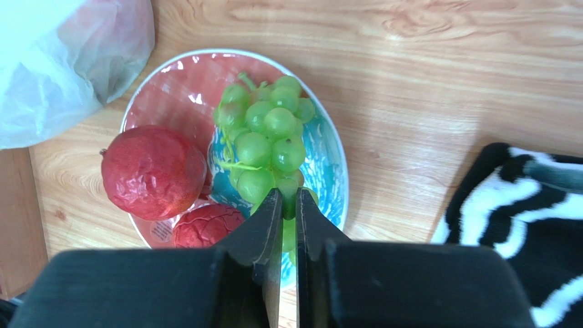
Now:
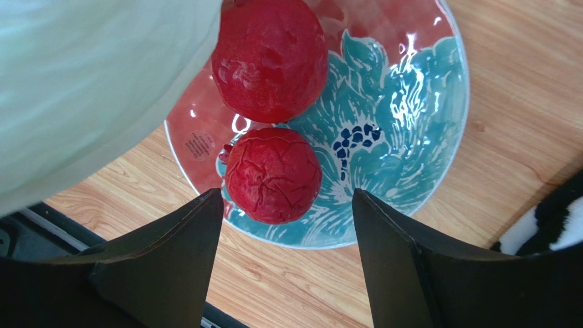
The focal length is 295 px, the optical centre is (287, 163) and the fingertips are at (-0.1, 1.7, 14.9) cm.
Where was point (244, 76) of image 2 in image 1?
[138, 188]
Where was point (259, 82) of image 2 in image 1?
[148, 189]
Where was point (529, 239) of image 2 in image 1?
[446, 242]
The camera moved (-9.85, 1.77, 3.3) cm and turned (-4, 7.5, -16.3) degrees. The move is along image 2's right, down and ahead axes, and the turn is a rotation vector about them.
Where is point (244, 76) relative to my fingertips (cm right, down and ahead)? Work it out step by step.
Same point in image 1: (138, 188)
Lens distortion: small
Corrected for the turn = (138, 188) rotated by (4, -7.5, 16.3) degrees = (88, 117)
Parallax in x = 88 - 244 = -156 px
Pixels from centre = 88 - 287 = -199 px
Depth = (focal length × move right - pixels from centre × move ahead) / parallax = (295 × (-9.85) - (-199) × 3.3) / (-156) = (-2905.75 - (-656.7)) / (-156) = -2249.05 / (-156) = 14.4 cm
Right of the camera = (x - centre x) × depth / focal length = (244 - 287) × 14.4 / 295 = -2.1 cm
Down from the camera = (y - centre y) × depth / focal length = (76 - 163) × 14.4 / 295 = -4.2 cm
Offset = (right, down, depth) - fingertips = (-2.1, -4.2, 14.4) - (-0.1, 1.7, 14.9) = (-2.0, -5.9, -0.5) cm
Between the fingers? no
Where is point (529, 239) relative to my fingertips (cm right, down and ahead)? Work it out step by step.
Same point in image 1: (446, 242)
Lens distortion: small
Corrected for the turn = (446, 242) rotated by (4, -7.5, 16.3) degrees = (374, 250)
Parallax in x = 374 - 529 = -155 px
Pixels from centre = 374 - 287 = 87 px
Depth = (focal length × move right - pixels from centre × move ahead) / parallax = (295 × (-9.85) - 87 × 3.3) / (-155) = (-2905.75 - 287.1) / (-155) = -3192.85 / (-155) = 20.6 cm
Right of the camera ≈ 17.2 cm
Down from the camera ≈ 5.4 cm
Offset = (right, down, depth) - fingertips = (17.2, 5.4, 20.6) - (-0.1, 1.7, 14.9) = (17.3, 3.7, 5.7) cm
Between the fingers? no
